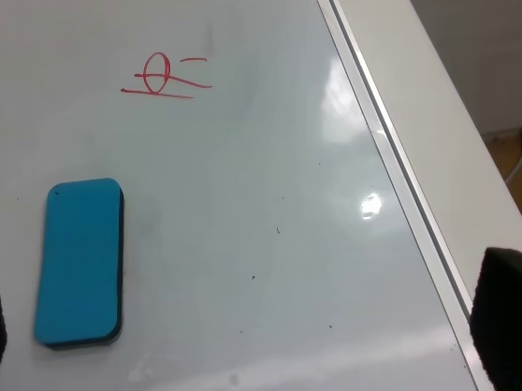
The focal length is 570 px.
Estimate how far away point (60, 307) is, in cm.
35.6
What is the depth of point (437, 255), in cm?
37.5
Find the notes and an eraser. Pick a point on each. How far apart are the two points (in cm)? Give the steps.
Notes: at (165, 76), depth ≈ 48.7 cm
Eraser: at (80, 261), depth ≈ 37.3 cm
Offset in the image plane ≈ 14.6 cm
Depth offset = 48.7 − 37.3 = 11.4 cm
Total distance = √(offset in the image plane² + depth offset²) = √(14.6² + 11.4²) = 18.5 cm
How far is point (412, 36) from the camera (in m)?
0.496
